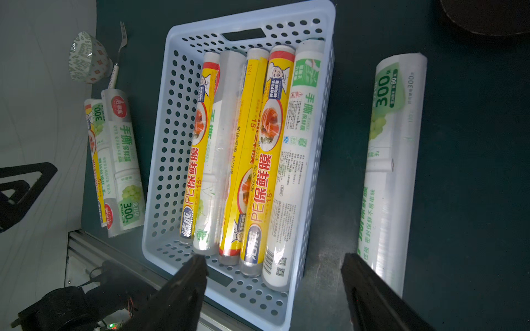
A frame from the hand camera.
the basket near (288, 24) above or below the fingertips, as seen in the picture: Above
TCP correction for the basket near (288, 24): Right by 1.7 centimetres, then up by 12.6 centimetres
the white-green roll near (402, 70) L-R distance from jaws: Right by 13.5 centimetres
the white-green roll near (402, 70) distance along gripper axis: 15.5 centimetres
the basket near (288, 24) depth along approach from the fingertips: 20.7 centimetres
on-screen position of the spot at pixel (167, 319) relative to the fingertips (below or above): Below
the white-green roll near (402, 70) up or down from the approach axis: Up
